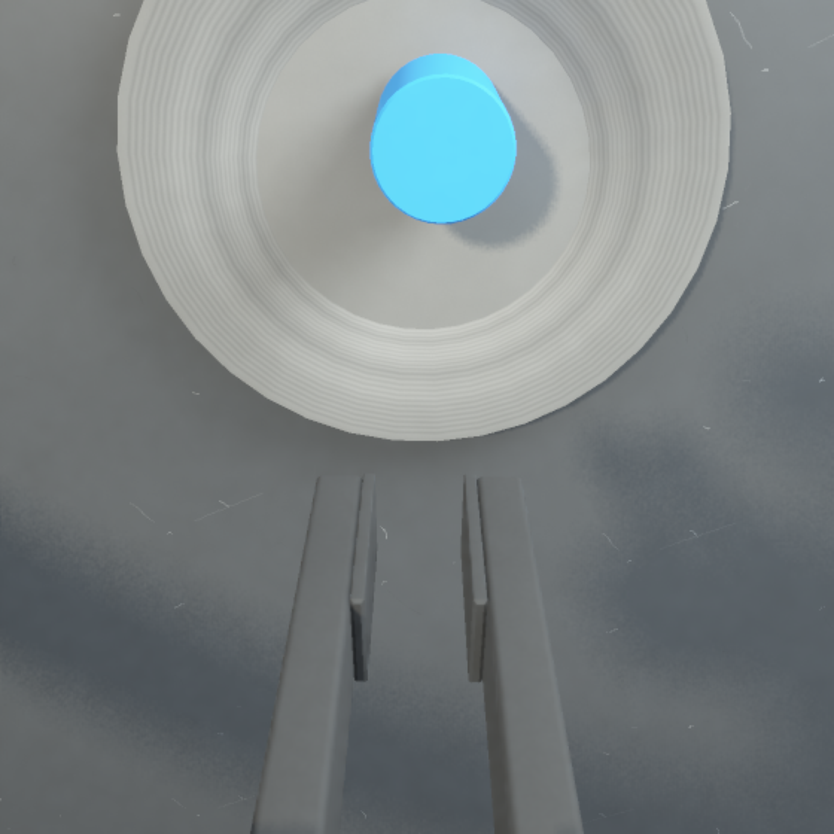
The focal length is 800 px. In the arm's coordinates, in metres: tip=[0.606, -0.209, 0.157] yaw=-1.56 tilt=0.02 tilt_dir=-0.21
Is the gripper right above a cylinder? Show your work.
Cylinder: pixel (441, 140)
Going straight down, the gripper lands at: (418, 190)
Error right in the picture ~ 0.006 m
Error up in the picture ~ 0.028 m
Picture right, in the arm's axes = (cos(yaw), sin(yaw)) = (cos(-1.56), sin(-1.56)) = (0.011, -1.000)
Picture up, in the arm's axes = (-sin(yaw), cos(yaw)) = (1.000, 0.011)
Move = error right * picture right + error up * picture up = 0.006 * (0.011, -1.000) + 0.028 * (1.000, 0.011) = (0.028, -0.006) m
Goal = tip + move = (0.606, -0.209) + (0.028, -0.006) = (0.634, -0.215) m
Distance to move = sqrt(0.028**2 + (-0.006)**2) = 0.029 m
Lined up (within 0.02 m)? 0.029 >= 0.02, so no
